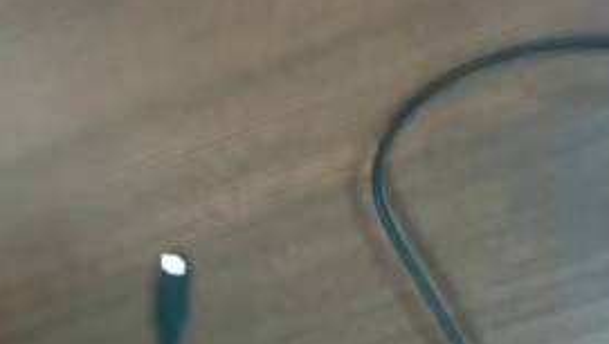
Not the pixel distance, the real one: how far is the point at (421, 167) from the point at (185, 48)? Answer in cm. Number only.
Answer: 11.0
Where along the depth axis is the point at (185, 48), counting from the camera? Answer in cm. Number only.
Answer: 30.2
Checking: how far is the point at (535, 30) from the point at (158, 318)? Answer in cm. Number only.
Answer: 19.8
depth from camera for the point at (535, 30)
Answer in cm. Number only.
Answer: 31.2
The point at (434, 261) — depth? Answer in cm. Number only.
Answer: 31.3
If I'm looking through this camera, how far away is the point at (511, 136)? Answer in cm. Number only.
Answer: 31.3
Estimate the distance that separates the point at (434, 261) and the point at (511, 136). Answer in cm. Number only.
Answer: 6.1
